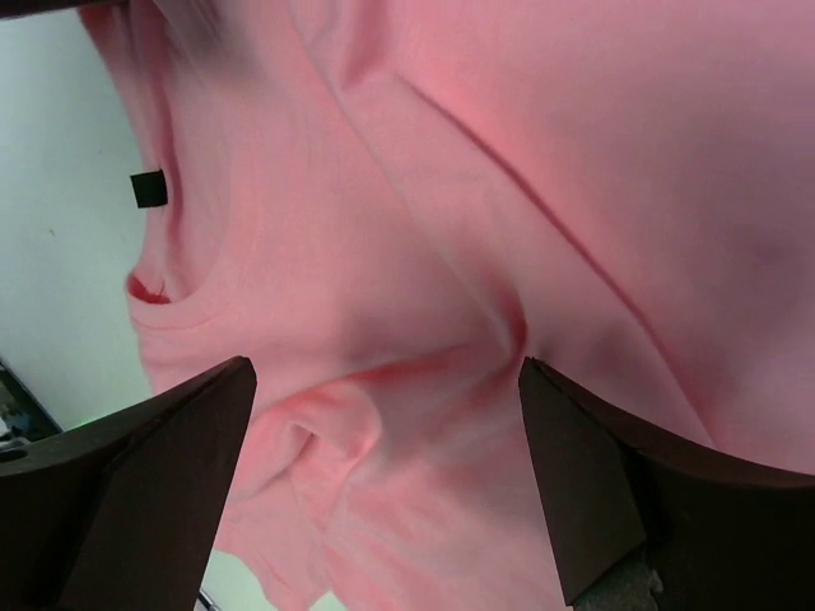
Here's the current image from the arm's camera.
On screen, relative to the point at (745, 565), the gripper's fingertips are higher.
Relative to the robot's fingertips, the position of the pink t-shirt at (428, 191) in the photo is higher.
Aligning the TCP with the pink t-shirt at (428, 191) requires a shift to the right.
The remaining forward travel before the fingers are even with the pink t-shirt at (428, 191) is 5.4 cm.
